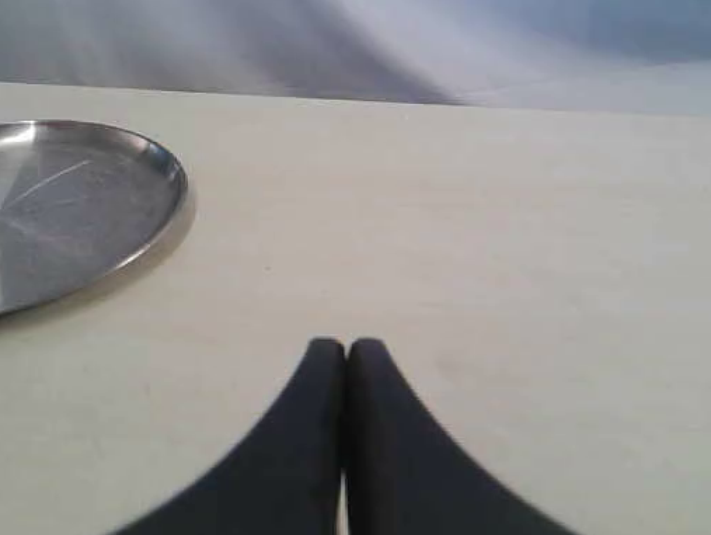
- far object the tray at column 6, row 215 vs the spot at pixel column 204, row 440: the tray at column 6, row 215
- the spot at pixel column 370, row 396 camera range: 96 mm
- the spot at pixel column 110, row 302 z-depth: 412 mm
- distance from the tray at column 6, row 215 to the spot at pixel column 103, row 13: 412 mm
- measured depth of the spot at pixel column 103, row 13: 788 mm
- the spot at pixel column 613, row 219 or the spot at pixel column 659, row 531 farther away: the spot at pixel column 613, row 219
- the spot at pixel column 255, row 311 z-depth: 411 mm
